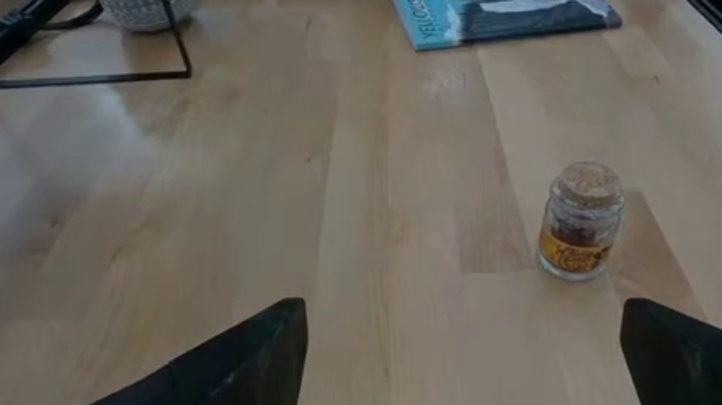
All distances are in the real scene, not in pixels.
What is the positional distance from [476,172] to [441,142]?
0.043 meters

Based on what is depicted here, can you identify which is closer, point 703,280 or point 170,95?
point 703,280

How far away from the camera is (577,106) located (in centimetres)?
41.5

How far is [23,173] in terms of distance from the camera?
0.416m

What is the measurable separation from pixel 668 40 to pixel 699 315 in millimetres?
338

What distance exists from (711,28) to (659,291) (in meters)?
0.367

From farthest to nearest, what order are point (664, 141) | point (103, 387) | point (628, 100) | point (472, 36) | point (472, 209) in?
point (472, 36) → point (628, 100) → point (664, 141) → point (472, 209) → point (103, 387)

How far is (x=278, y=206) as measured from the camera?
358mm

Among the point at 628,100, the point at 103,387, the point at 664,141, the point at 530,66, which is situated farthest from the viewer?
the point at 530,66

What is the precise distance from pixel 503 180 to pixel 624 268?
10.1 cm

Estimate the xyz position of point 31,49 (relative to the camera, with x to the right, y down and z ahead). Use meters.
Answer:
(-0.330, -0.153, 0.581)

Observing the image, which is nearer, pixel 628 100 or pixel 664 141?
pixel 664 141

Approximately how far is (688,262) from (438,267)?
145mm

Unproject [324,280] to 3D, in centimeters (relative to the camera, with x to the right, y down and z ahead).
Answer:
(-2.0, 4.5, 30.6)

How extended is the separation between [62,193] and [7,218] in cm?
3.6

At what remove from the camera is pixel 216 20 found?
1.970ft

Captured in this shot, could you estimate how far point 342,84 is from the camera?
0.474m

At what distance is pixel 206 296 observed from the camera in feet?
1.003

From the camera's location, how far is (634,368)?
0.095 meters

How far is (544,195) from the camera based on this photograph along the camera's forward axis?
34.1cm

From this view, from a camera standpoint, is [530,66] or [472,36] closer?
[530,66]

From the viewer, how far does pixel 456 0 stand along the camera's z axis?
570 mm

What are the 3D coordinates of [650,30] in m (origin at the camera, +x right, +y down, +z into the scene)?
(0.289, -0.172, 0.505)
